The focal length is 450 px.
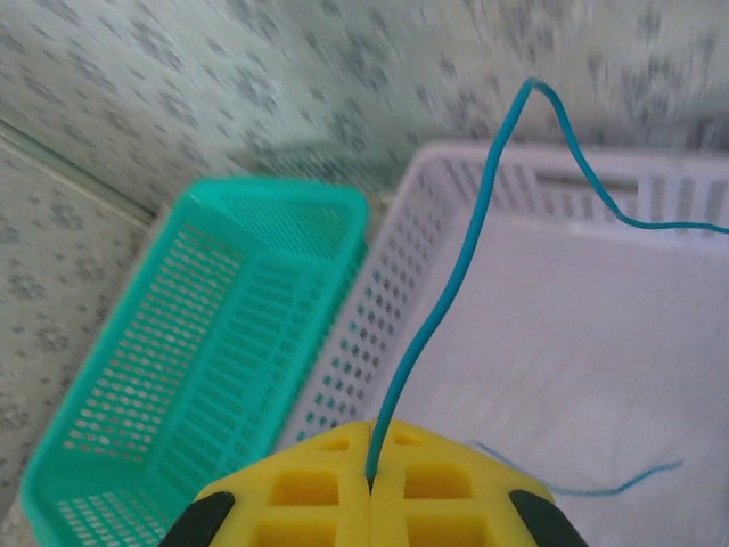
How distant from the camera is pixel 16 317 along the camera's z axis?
0.621 metres

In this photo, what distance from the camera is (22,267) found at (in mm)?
622

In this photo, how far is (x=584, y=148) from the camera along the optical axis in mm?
292

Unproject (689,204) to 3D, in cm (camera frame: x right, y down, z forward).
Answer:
(20.4, -4.4, 27.8)

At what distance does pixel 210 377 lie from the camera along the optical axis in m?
0.489

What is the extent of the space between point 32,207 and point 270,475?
734mm

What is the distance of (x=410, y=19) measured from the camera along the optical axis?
274 mm

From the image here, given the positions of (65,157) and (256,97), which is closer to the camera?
(256,97)

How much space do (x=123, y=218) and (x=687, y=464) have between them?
30.86 inches

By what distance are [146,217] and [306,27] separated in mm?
559

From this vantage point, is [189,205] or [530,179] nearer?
[530,179]

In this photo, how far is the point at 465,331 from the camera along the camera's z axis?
362mm

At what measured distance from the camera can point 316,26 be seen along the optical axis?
0.301 metres

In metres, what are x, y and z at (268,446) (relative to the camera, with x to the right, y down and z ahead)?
(-0.065, 0.114, 0.292)

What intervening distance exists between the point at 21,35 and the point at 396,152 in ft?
1.210

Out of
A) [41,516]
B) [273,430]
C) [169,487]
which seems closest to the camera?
[273,430]

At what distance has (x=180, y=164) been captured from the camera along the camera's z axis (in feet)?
1.862

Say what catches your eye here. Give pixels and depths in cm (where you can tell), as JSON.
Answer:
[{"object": "blue cable", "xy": [432, 325]}, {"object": "lilac basket", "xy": [571, 342], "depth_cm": 31.8}]
